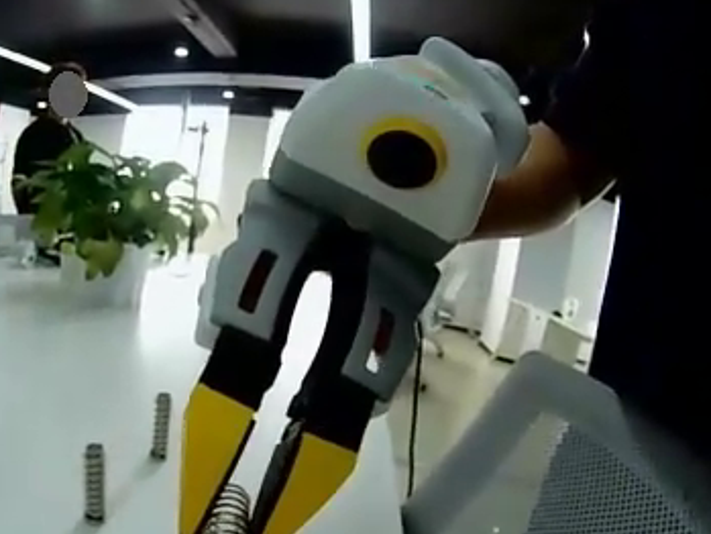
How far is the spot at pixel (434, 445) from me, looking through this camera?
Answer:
Roughly 7.3 ft.
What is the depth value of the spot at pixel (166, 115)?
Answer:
Roughly 17.4 ft.
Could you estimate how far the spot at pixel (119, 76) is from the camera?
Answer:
Roughly 14.7 ft.
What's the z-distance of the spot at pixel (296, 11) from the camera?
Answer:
Roughly 12.1 ft.
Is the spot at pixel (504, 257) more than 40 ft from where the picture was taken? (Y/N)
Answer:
N.
